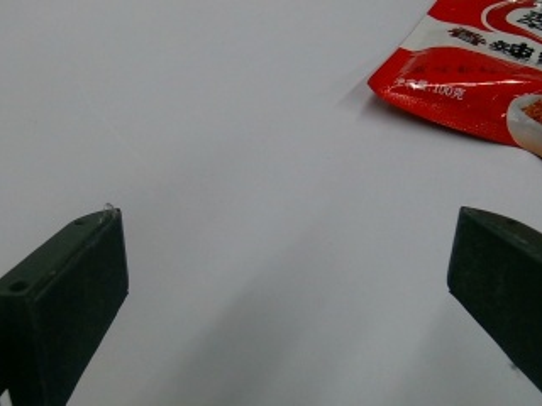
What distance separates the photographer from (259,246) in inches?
6.62

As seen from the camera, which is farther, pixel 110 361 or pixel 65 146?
pixel 65 146

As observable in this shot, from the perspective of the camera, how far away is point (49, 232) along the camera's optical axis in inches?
6.65

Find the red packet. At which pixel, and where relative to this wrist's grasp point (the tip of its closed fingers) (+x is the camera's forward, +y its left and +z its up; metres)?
[515,68], offset (0.099, -0.134, 0.083)

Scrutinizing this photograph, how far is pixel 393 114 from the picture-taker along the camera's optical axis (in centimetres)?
22.2

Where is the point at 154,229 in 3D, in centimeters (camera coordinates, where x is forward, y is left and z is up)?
(17.2, 5.5, -1.3)

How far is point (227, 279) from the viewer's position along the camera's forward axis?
15.8 centimetres

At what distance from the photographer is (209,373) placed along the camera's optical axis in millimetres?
136

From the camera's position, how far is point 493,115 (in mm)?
203

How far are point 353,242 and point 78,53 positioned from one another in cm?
23.2

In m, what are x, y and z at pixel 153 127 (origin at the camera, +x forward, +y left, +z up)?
(0.212, 0.069, 0.044)

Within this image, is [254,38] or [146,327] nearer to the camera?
[146,327]

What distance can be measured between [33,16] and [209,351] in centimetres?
30.4

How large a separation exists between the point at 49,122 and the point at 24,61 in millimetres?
75

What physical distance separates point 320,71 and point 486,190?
0.404ft

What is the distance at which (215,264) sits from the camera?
0.532ft

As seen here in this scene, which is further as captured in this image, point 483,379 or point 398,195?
point 398,195

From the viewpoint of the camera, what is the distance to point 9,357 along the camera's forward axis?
0.06 m
